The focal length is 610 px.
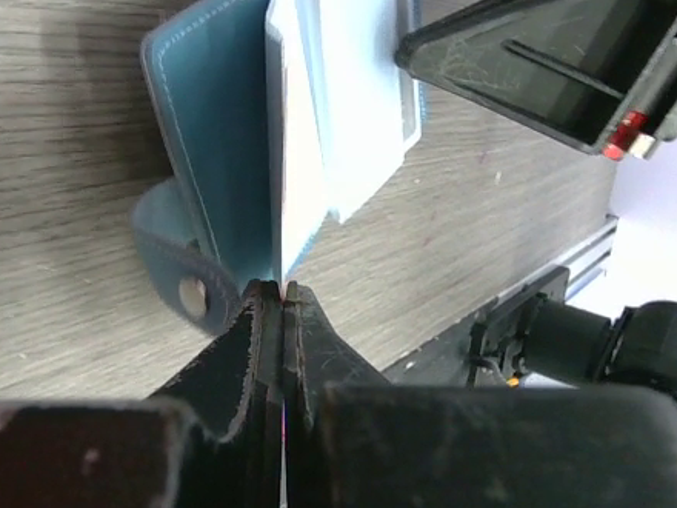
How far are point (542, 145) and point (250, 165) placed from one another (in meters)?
0.33

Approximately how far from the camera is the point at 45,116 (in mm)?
147

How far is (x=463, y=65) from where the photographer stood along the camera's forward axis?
0.23 meters

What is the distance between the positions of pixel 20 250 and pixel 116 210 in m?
0.03

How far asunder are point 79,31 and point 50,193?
0.139 feet

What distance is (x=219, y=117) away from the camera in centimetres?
16.9

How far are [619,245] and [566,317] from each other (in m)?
0.31

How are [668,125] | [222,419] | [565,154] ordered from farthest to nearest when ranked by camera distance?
[565,154] > [668,125] > [222,419]

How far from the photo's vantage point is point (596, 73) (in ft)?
0.77

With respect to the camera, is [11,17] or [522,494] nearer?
[522,494]

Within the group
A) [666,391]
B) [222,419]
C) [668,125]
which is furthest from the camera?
[666,391]

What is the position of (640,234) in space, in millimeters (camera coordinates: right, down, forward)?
(355, -23, 733)

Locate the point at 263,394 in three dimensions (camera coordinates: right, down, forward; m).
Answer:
(-0.011, 0.020, 0.085)

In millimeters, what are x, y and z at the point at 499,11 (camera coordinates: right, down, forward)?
(59, -90, 224)

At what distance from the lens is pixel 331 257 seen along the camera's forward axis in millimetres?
269

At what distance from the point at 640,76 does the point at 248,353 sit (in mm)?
193

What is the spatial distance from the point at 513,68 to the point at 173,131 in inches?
5.43

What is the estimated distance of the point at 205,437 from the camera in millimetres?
40

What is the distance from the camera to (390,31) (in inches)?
9.47

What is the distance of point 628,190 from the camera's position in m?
0.72

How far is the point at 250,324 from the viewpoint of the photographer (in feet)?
0.39

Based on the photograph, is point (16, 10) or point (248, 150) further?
point (248, 150)

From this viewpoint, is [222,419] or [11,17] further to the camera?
[11,17]
